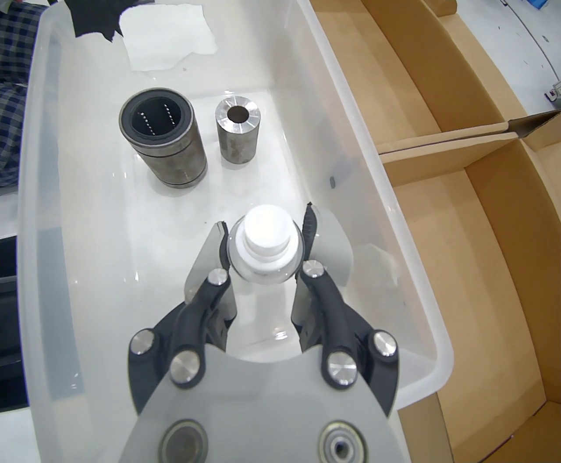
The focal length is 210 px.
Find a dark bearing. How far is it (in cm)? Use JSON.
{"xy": [163, 138], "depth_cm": 14.3}
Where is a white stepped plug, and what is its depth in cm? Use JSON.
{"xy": [265, 243], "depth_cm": 9.0}
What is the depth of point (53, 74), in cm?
12.6
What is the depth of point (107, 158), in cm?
20.0
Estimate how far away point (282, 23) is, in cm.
18.1
